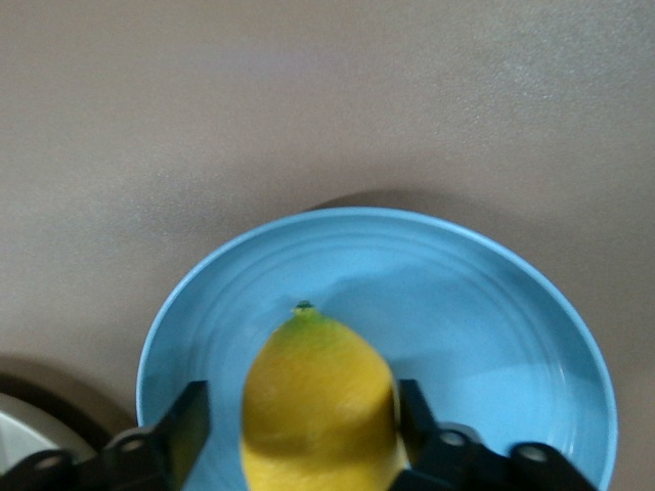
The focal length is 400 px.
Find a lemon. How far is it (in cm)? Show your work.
Location: (319, 394)
Edge pixels: (244, 396), (394, 396)
Span in pixels = 394 - 244 = 150 px
Real span ~ 5.8 cm
Distance = focal length * real span / span in pixels = 400 * 5.8 / 150 = 15.5 cm
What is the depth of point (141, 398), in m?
0.176
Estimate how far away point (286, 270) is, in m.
0.172
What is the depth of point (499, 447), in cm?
17.9
